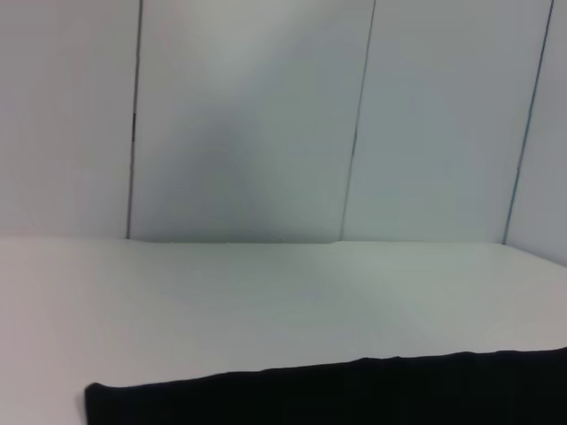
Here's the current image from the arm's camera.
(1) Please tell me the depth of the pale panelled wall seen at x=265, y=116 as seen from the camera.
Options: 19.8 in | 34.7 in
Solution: 34.7 in
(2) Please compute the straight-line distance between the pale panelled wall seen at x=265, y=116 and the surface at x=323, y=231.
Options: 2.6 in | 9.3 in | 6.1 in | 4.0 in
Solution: 9.3 in
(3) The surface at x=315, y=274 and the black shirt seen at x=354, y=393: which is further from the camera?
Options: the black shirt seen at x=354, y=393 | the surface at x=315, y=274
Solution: the surface at x=315, y=274
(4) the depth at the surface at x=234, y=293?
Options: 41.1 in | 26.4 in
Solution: 26.4 in
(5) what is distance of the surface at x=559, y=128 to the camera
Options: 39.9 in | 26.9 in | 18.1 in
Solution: 39.9 in
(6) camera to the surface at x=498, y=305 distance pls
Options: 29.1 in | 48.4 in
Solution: 29.1 in
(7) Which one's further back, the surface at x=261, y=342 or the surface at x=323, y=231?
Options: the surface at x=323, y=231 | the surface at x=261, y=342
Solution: the surface at x=323, y=231
